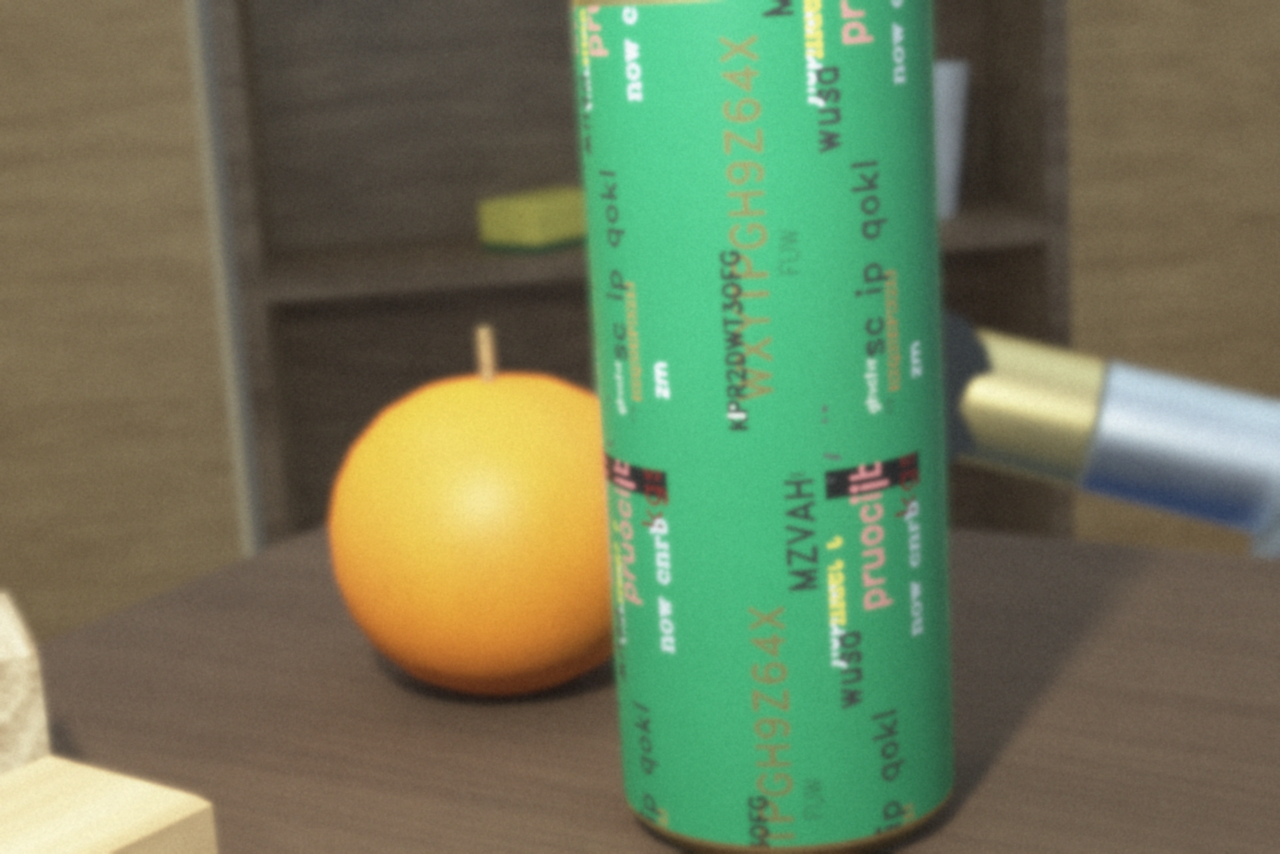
Prompt: Estimate the real-world distance between the point at (1157, 516) and the point at (547, 557). Use centimetres. Roughly is fine. Number only.
Response: 251

Prompt: Compute the depth of the point at (830, 835) in camera coordinates. Use centimetres. Roughly is fine. Number only.
Response: 31

Prompt: How far is the point at (1027, 819) from where the picture was taken (centimetres)? Roughly is fine. Number only.
Response: 33

